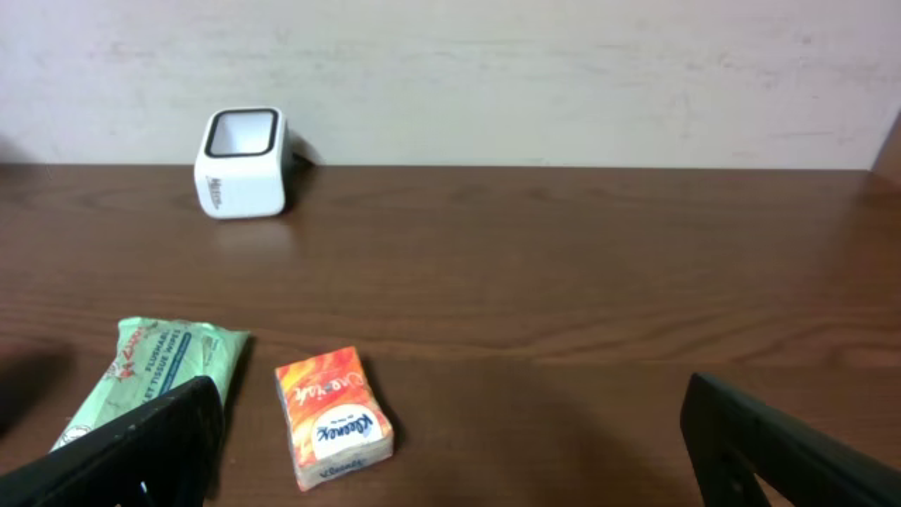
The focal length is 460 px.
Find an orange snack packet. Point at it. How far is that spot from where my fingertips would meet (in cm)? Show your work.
Where the fingertips would meet: at (445, 419), depth ≈ 9.5 cm
Orange snack packet: at (339, 427), depth ≈ 24.2 cm
Ahead = object depth - fingertip depth = 24.2 - 9.5 = 14.7 cm
Right of the fingertips ≈ -5.6 cm
Down from the fingertips ≈ 5.8 cm
Distance = √(ahead² + right² + down²) = √(14.7² + (-5.6)² + 5.8²) = 16.8 cm
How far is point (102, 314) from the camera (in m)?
0.364
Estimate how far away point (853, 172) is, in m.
0.569
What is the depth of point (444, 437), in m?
0.270
